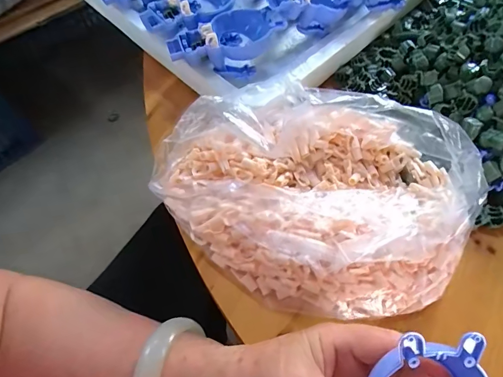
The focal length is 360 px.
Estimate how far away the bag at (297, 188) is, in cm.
27.7
